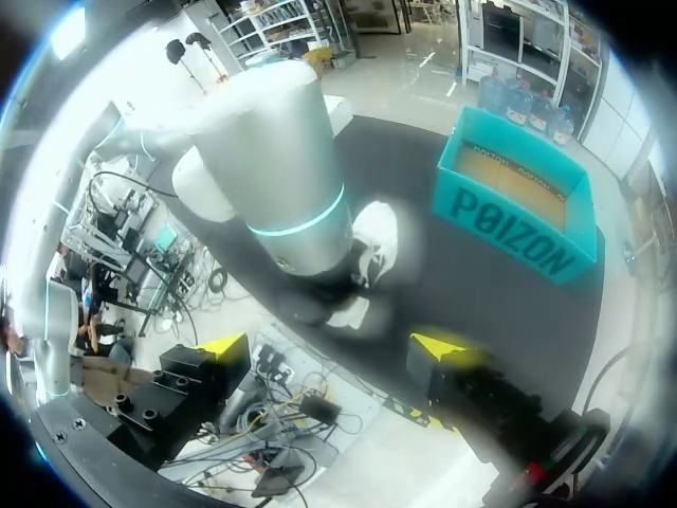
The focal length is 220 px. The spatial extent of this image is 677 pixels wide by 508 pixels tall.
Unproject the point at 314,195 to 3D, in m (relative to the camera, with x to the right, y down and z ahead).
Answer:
(-0.012, -0.044, 0.156)

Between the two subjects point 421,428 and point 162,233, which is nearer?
point 421,428

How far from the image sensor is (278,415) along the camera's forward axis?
3.063 ft

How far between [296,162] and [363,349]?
399mm

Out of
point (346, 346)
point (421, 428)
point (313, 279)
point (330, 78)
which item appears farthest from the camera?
point (330, 78)

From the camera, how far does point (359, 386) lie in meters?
0.983

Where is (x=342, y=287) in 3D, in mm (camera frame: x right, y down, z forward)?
(15, 40, 291)

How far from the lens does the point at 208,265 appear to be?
165.6 centimetres

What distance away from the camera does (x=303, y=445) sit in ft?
2.443

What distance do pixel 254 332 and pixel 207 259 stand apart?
2.616ft

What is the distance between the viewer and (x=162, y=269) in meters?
1.577

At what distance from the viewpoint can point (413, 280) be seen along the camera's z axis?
45.1 cm

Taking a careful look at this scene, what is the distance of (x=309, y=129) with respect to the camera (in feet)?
0.398

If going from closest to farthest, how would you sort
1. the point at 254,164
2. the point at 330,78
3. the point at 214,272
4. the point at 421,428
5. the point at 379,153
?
the point at 254,164
the point at 379,153
the point at 421,428
the point at 214,272
the point at 330,78

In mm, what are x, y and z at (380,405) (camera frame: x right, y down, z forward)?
(248, 747, 920)

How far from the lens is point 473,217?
400 mm

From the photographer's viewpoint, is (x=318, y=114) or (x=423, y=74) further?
(x=423, y=74)

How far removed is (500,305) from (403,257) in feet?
0.831

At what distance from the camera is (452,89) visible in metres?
1.750

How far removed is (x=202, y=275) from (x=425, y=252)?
5.708ft

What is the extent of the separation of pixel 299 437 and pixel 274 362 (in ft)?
1.420

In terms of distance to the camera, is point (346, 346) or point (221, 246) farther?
point (221, 246)

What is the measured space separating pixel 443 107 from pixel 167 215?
3.352 metres
